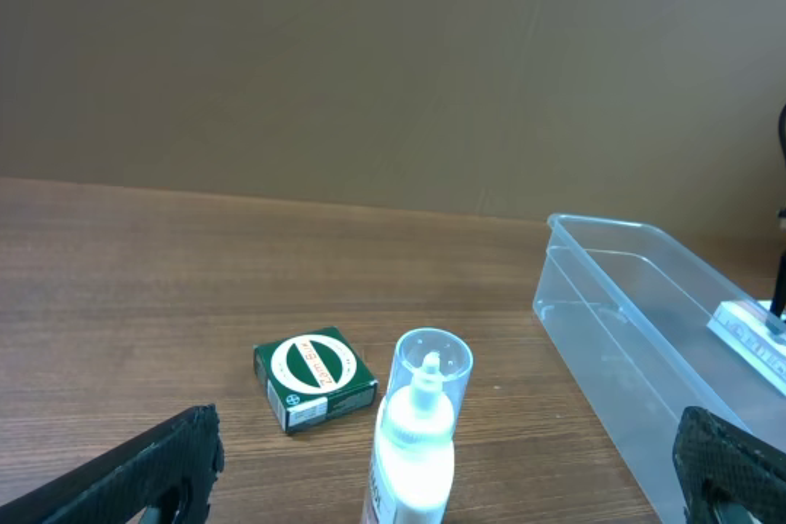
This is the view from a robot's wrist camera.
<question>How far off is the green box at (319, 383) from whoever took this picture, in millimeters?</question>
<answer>approx. 308 mm</answer>
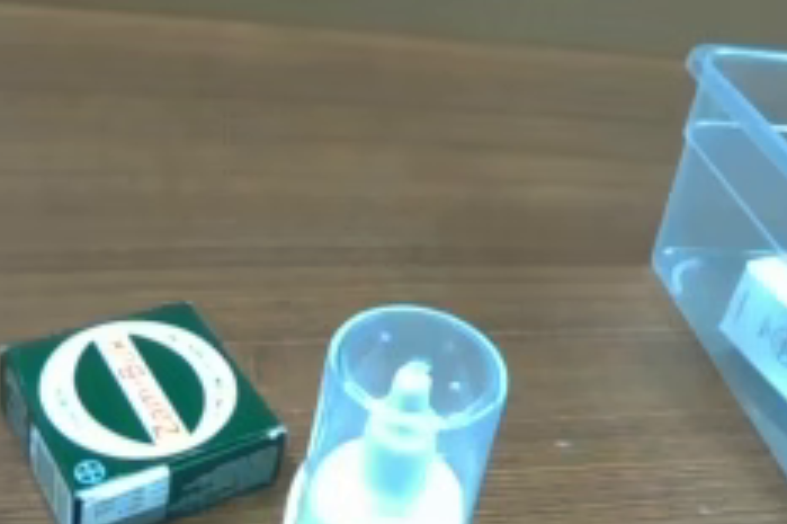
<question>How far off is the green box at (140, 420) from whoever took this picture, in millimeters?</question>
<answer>approx. 312 mm</answer>
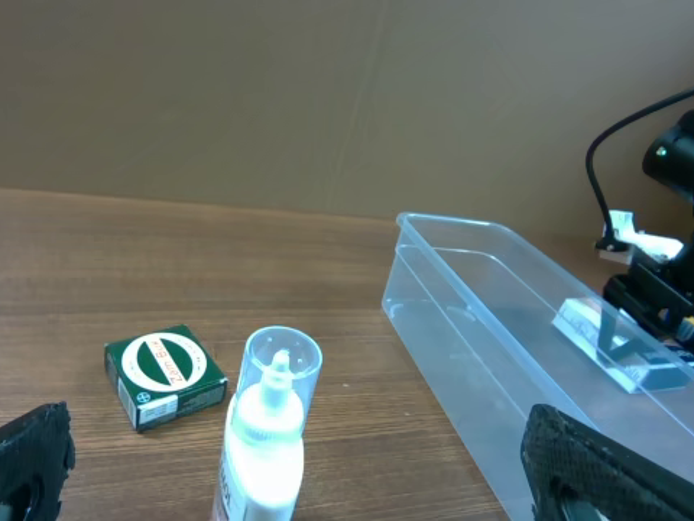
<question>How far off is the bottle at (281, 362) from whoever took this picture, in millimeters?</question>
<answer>approx. 177 mm</answer>
